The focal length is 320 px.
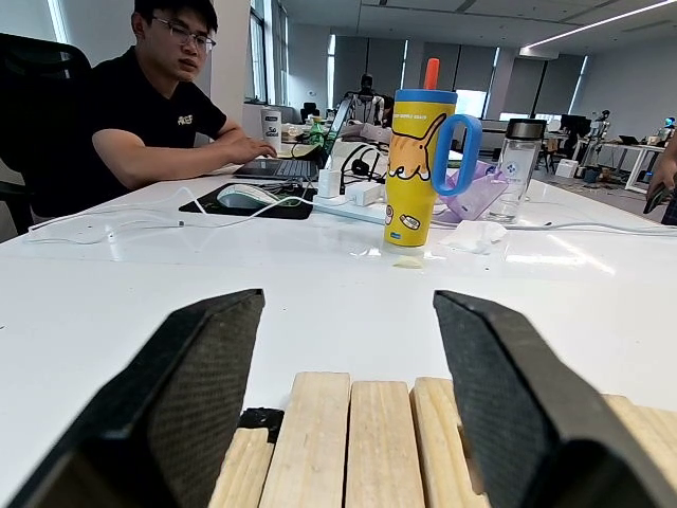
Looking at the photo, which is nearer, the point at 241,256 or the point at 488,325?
the point at 488,325

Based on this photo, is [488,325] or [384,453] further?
[384,453]

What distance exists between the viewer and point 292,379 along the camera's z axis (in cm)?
22.9

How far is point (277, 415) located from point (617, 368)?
0.27 m

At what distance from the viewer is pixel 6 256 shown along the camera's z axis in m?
0.38

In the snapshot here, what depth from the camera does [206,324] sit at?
6.9cm

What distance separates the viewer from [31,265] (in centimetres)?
36.1

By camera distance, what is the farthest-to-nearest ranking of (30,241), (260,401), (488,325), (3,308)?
(30,241) > (3,308) > (260,401) > (488,325)

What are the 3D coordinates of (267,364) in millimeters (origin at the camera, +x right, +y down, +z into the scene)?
(-59, 66, 241)

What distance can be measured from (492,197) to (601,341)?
350 mm

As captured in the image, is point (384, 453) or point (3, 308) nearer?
point (384, 453)

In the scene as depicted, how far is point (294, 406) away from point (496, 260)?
37.8 cm

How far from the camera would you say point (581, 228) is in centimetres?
62.8

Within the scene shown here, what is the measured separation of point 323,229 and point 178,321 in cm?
48.4

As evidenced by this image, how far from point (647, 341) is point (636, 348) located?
0.02m

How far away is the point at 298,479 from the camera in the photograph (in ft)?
0.48

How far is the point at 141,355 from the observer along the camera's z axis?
6.1cm

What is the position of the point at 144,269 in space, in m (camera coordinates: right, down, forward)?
(-0.230, -0.008, 0.368)

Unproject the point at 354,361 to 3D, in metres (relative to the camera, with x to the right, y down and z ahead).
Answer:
(0.008, 0.066, 0.250)

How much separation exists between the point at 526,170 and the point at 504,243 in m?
0.18

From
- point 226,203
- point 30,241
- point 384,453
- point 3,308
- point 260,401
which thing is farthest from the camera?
point 226,203

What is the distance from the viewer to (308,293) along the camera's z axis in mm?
342

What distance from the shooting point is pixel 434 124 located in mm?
410
